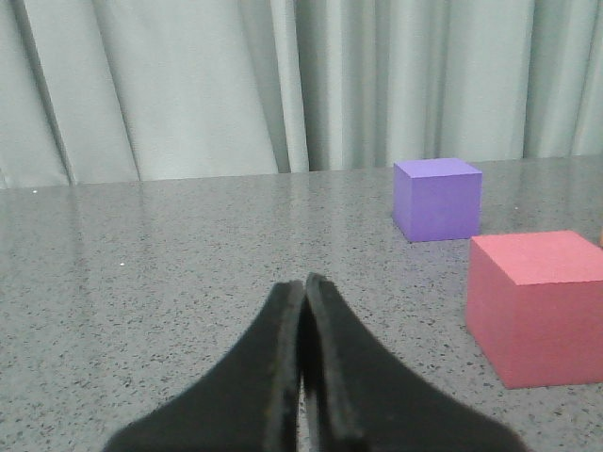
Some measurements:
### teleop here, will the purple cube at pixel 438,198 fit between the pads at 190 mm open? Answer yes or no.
yes

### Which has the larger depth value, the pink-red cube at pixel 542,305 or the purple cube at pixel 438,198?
purple cube

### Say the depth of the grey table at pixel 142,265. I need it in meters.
0.396

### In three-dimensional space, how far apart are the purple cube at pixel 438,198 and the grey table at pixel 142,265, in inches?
10.2

